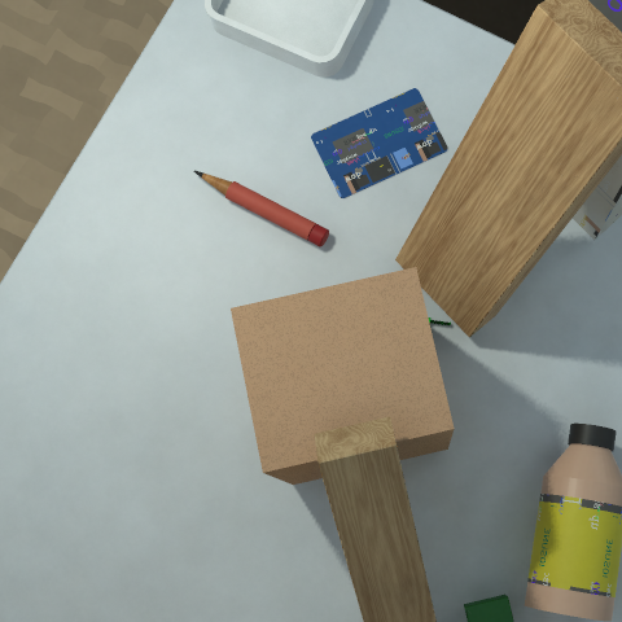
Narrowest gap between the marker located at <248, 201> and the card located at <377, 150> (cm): 2.7
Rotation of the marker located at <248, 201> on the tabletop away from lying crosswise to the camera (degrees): 29
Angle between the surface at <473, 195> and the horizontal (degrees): 66
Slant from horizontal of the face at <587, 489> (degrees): 4
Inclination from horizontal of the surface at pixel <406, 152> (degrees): 0
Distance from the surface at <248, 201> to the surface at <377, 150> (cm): 10.0
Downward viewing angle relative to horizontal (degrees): 77
